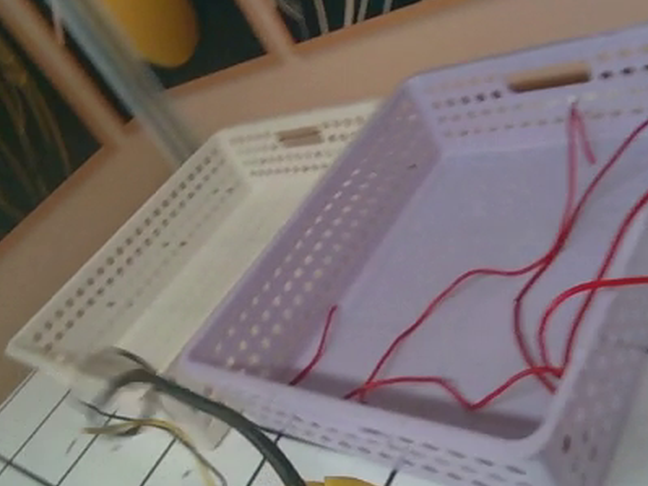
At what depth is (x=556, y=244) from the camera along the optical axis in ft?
1.415

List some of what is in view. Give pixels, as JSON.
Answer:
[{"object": "dark cable", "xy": [280, 470]}]

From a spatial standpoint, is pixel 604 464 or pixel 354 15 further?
pixel 354 15

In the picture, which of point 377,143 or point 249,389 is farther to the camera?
point 377,143

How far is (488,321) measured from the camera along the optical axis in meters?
0.416

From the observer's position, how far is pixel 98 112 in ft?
2.857

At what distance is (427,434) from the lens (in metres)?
0.278

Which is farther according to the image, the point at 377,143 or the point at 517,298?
the point at 377,143

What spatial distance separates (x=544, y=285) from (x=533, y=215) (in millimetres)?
76

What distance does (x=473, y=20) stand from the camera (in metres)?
0.608

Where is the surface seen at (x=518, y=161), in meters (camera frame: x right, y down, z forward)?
(0.161, -0.066, 0.536)

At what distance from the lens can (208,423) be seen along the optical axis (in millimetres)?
448

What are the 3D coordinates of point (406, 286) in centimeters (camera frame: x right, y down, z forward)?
(6.2, 3.3, 48.5)

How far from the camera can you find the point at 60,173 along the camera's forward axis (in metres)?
0.829

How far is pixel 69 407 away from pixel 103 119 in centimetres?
42.7

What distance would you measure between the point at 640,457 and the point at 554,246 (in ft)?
0.538

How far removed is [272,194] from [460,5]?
27.7 cm

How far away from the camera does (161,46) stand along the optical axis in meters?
0.846
